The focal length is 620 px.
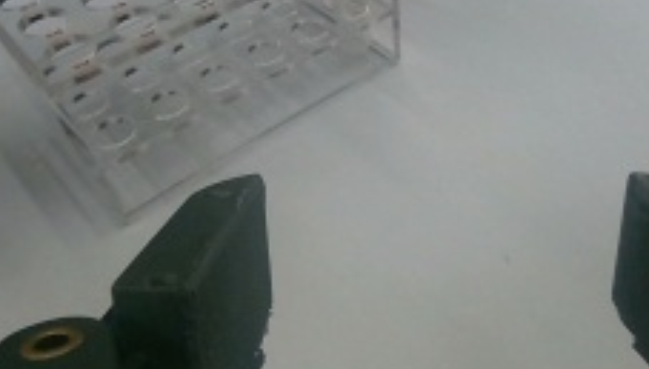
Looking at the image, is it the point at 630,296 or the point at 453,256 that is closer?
the point at 630,296

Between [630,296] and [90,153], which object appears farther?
[90,153]

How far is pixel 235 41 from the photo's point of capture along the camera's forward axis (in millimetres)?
257

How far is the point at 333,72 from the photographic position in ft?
0.98

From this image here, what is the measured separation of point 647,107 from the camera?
0.882ft

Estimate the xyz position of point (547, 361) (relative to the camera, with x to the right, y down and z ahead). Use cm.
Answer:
(7.4, 5.9, 19.5)

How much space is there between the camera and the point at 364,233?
9.56 inches

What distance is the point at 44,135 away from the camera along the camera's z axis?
1.014ft

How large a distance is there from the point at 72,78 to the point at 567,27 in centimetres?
23.5

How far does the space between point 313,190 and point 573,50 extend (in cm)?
15.2

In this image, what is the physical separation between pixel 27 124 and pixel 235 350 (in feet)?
0.88

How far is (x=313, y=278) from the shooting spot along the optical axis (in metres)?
0.23

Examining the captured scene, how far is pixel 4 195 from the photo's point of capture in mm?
285

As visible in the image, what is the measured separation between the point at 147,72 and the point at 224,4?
1.54 inches

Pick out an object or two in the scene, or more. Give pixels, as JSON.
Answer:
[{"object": "clear rack", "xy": [181, 41]}]

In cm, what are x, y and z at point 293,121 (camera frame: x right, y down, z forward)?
(-1.3, -2.8, 29.3)

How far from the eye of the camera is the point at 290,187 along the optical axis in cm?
26.5

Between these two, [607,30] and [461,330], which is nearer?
[461,330]
